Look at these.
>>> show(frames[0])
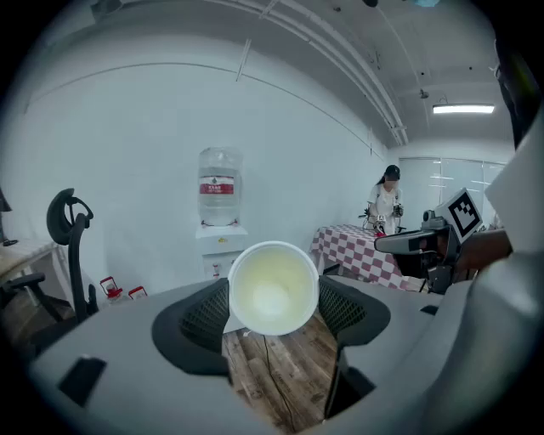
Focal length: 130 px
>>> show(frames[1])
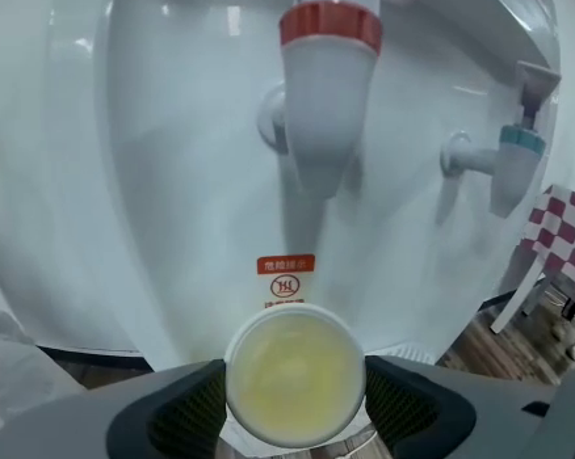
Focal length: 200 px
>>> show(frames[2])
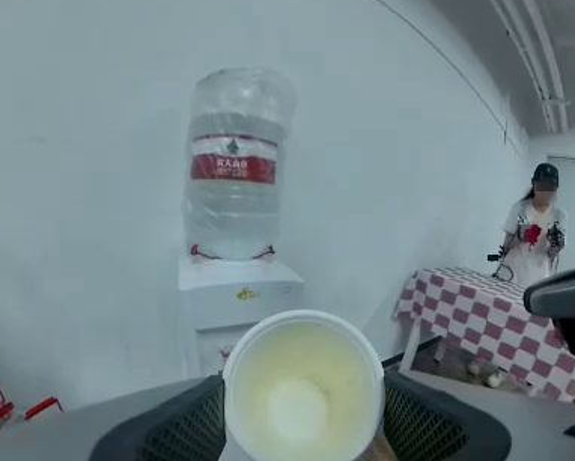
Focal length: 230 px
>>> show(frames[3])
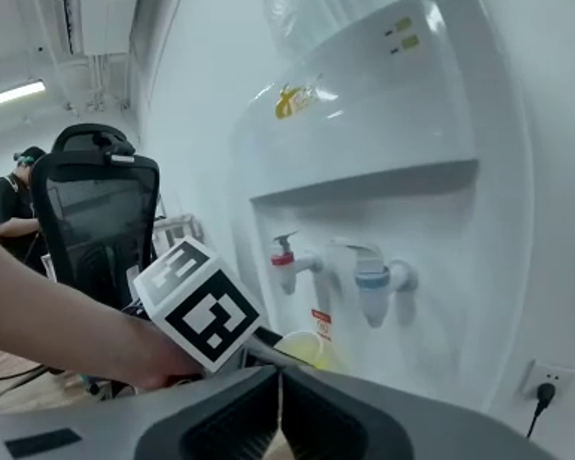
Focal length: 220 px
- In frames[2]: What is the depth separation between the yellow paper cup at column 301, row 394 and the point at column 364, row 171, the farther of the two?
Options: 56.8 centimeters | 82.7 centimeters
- 82.7 centimeters
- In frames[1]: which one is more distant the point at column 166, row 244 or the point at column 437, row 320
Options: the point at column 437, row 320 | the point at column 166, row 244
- the point at column 437, row 320
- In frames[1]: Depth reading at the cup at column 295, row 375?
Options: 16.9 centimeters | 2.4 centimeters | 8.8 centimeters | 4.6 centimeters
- 8.8 centimeters
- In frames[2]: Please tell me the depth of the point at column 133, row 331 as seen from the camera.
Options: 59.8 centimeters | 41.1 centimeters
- 59.8 centimeters
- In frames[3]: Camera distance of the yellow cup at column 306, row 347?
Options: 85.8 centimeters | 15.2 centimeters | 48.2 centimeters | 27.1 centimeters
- 27.1 centimeters
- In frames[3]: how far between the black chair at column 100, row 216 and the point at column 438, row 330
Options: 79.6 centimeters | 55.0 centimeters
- 79.6 centimeters
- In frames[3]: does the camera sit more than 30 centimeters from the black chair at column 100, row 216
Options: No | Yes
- Yes
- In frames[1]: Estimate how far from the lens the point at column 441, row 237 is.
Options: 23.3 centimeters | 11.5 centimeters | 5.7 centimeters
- 11.5 centimeters
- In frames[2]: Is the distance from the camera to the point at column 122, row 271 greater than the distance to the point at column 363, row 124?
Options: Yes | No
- No
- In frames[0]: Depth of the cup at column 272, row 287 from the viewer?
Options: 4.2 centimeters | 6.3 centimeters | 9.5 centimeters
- 9.5 centimeters
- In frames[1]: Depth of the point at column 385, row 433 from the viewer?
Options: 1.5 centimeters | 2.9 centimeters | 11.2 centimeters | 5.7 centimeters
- 5.7 centimeters
